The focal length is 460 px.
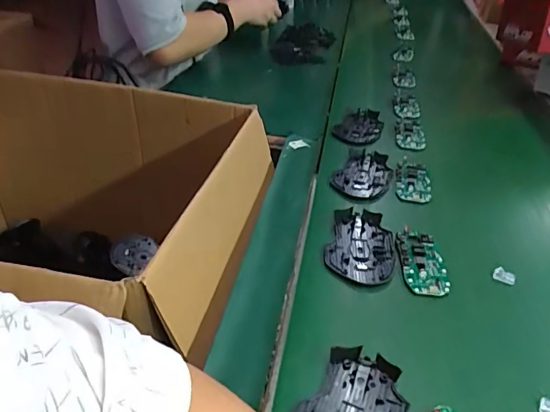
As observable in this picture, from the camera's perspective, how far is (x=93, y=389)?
0.218 m

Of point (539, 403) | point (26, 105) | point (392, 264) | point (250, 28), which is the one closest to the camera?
point (539, 403)

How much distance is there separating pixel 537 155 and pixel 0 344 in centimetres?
79.3

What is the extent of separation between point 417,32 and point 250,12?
1005 millimetres

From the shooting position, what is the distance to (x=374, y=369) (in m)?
0.375

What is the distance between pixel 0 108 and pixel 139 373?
0.553m

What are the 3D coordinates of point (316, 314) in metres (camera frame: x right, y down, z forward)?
(0.038, 0.100, 0.425)

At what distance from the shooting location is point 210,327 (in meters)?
0.399

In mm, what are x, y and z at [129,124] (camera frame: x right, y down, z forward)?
(-200, -112, 633)

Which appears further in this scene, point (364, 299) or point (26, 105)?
point (26, 105)

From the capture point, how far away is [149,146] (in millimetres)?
657

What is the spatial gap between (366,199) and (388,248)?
0.301ft

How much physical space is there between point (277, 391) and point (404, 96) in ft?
1.917

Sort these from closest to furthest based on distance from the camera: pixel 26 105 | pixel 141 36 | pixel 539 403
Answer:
pixel 539 403, pixel 26 105, pixel 141 36

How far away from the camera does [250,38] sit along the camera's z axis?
836mm

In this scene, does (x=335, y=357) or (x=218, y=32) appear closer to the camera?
(x=335, y=357)

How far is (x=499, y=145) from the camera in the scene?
80.6 cm

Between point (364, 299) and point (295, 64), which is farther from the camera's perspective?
point (295, 64)

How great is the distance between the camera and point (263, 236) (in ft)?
1.595

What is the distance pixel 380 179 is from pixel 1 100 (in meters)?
0.522

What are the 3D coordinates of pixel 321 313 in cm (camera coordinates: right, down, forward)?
(4.3, 9.9, 42.5)

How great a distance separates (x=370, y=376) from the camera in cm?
37.1

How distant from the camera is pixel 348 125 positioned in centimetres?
70.6
